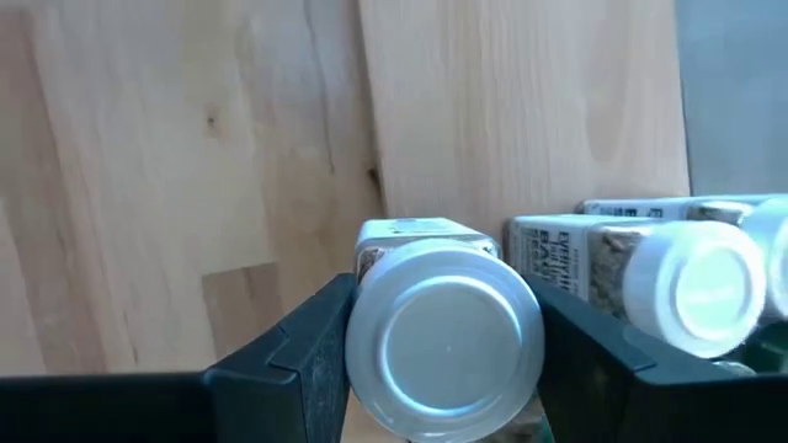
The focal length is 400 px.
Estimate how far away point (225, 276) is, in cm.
23.7
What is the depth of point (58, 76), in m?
0.21
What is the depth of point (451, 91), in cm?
21.3
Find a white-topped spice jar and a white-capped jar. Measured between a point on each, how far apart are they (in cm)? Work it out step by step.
White-topped spice jar: pixel (756, 213), depth ≈ 14.1 cm
White-capped jar: pixel (445, 342), depth ≈ 8.3 cm
Offset across the image ≈ 12.0 cm
Depth offset = 14.1 − 8.3 = 5.8 cm
Total distance = √(offset across the image² + depth offset²) = √(12.0² + 5.8²) = 13.3 cm
